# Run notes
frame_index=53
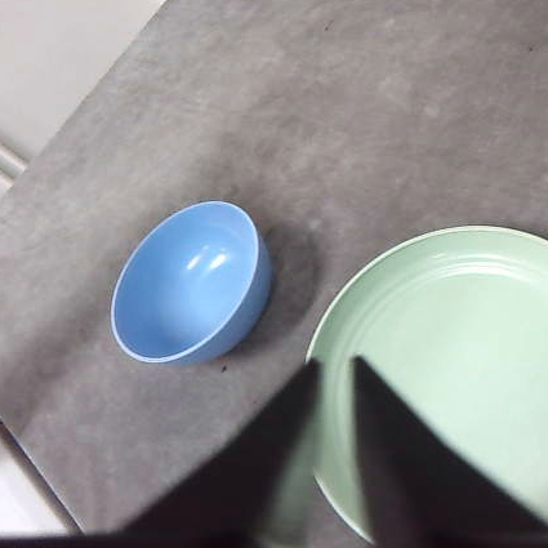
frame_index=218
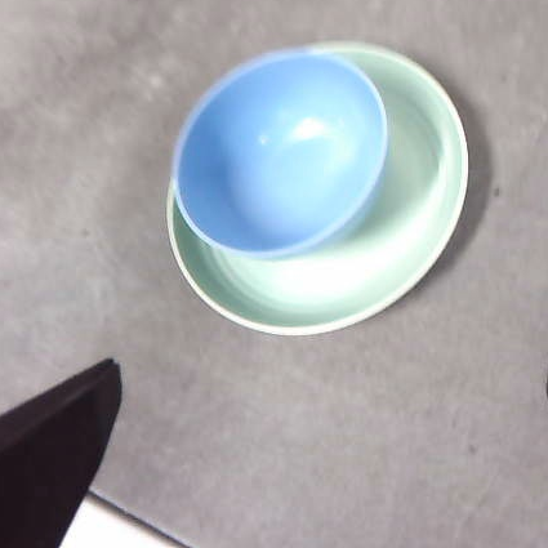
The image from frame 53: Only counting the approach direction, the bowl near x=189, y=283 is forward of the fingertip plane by 346 mm.
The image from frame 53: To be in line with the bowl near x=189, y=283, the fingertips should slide 124 mm left.
